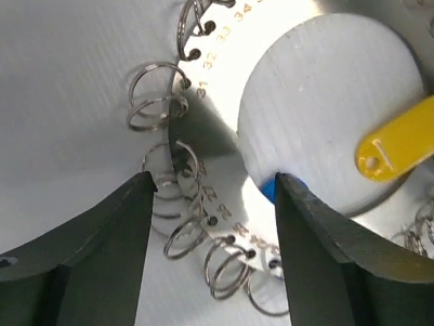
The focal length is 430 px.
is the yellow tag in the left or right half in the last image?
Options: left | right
right
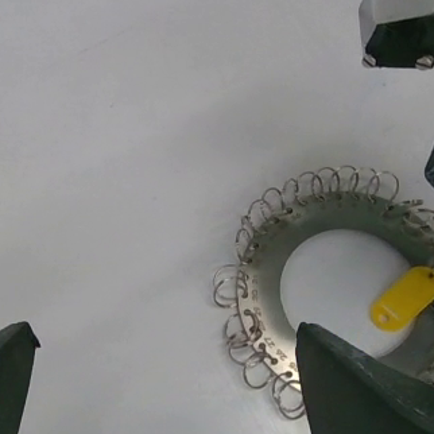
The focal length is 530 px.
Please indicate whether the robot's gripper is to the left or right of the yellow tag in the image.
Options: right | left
left
